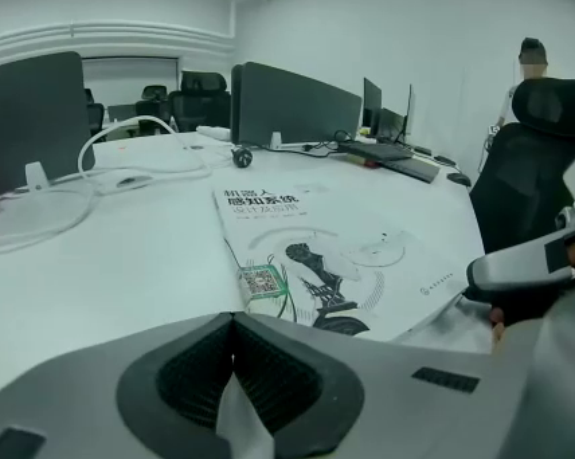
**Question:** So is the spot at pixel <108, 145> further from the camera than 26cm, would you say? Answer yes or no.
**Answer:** yes

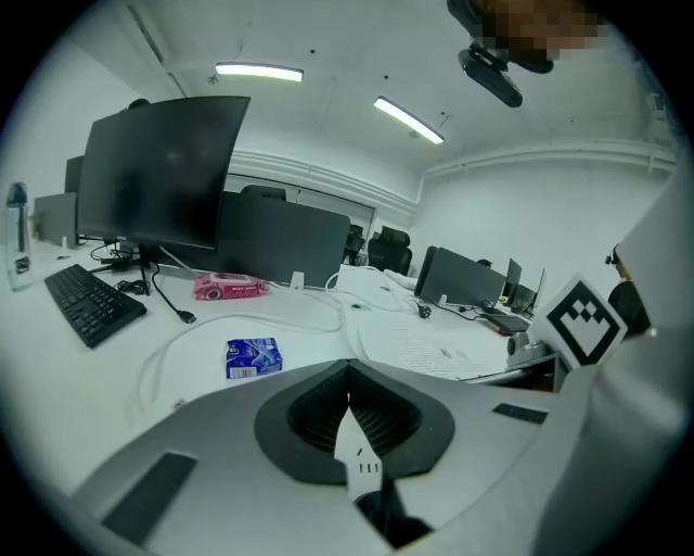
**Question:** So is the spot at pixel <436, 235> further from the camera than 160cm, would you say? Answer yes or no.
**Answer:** yes

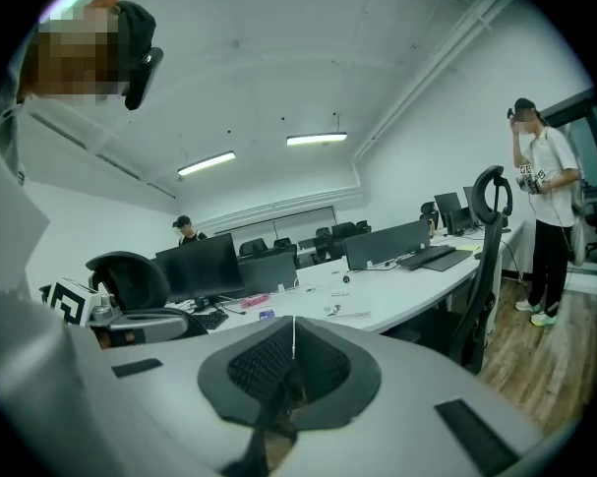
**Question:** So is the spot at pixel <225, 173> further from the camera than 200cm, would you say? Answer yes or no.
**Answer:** yes

